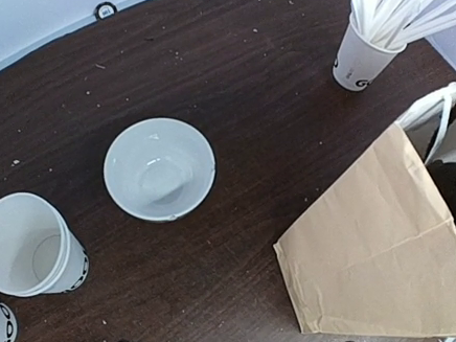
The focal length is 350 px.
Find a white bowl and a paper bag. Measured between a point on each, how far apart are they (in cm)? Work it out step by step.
White bowl: at (159, 162), depth ≈ 40.9 cm
Paper bag: at (373, 263), depth ≈ 20.7 cm
Offset in the image plane ≈ 19.0 cm
Depth offset = 40.9 - 20.7 = 20.2 cm
Distance = √(offset in the image plane² + depth offset²) = √(19.0² + 20.2²) = 27.7 cm
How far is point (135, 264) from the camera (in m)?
0.381
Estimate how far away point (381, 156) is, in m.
0.186
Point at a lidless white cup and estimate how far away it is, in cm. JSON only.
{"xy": [29, 256], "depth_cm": 32.4}
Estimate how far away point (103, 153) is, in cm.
42.6
